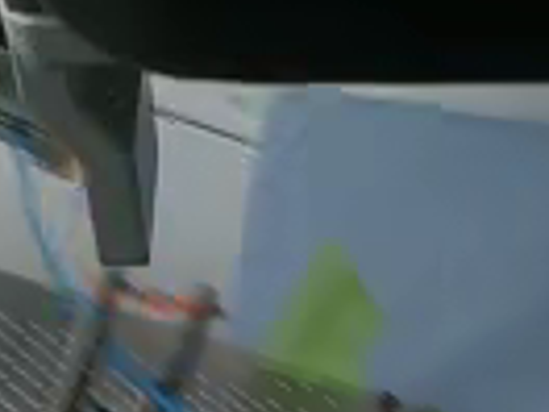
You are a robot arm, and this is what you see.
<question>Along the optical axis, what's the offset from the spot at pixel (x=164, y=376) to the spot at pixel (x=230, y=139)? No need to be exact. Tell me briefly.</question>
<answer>89 cm farther.</answer>
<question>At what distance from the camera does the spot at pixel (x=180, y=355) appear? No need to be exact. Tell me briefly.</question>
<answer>Its depth is about 35 cm.</answer>
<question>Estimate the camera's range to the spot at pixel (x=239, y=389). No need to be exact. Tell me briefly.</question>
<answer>72 cm, roughly.</answer>
